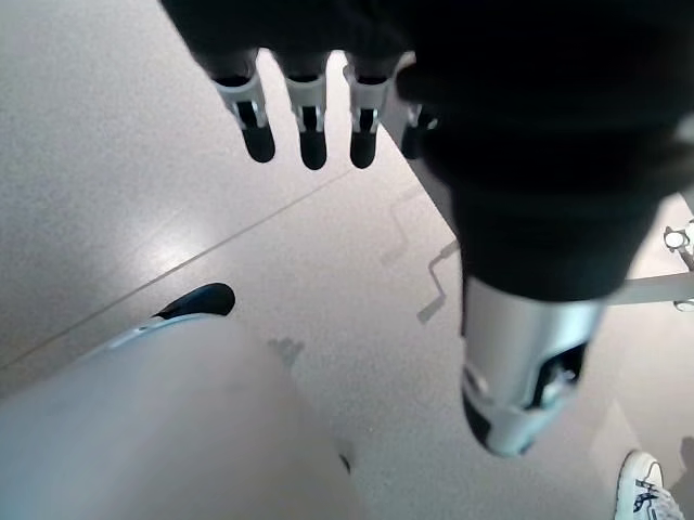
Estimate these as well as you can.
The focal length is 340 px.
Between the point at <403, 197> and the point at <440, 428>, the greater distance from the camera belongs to the point at <403, 197>.
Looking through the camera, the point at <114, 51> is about 66.0 cm away.
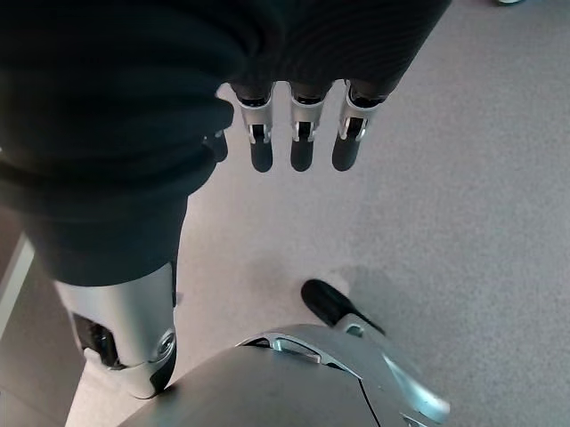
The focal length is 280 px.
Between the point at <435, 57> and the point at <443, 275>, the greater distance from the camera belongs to the point at <435, 57>.
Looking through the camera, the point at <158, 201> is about 7.4 cm away.
